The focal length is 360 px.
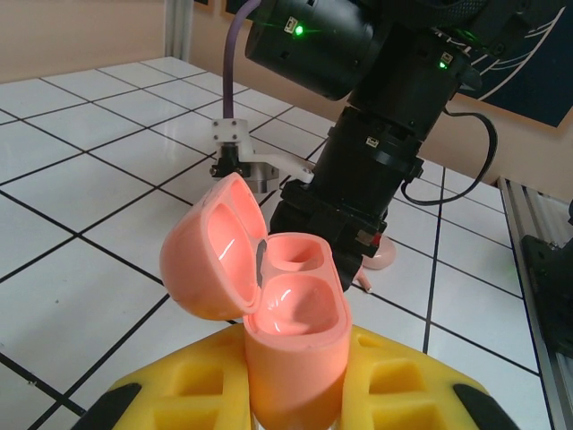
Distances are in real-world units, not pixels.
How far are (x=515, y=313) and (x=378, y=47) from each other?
0.315 meters

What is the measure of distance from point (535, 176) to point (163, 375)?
756mm

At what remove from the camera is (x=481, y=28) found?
0.170 m

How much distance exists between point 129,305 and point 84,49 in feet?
1.808

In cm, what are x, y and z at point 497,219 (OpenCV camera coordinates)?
(31.2, 0.4, 51.5)

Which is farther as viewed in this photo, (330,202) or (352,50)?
(330,202)

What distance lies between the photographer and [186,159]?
1.435 feet

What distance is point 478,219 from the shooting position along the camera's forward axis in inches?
19.79

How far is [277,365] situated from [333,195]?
168mm

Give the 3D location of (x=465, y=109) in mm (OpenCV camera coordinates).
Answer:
(326, -194, 635)

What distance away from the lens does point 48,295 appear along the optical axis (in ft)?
0.817

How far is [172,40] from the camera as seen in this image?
77.5 centimetres

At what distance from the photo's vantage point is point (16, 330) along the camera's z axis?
0.735 feet

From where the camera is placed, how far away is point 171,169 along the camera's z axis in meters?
0.411

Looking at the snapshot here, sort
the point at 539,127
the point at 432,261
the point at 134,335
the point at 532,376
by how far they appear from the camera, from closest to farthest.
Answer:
the point at 134,335 → the point at 532,376 → the point at 432,261 → the point at 539,127

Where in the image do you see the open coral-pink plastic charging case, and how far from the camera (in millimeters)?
(295,327), 74 millimeters

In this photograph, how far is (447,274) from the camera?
1.250 feet

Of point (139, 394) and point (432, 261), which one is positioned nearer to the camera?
point (139, 394)
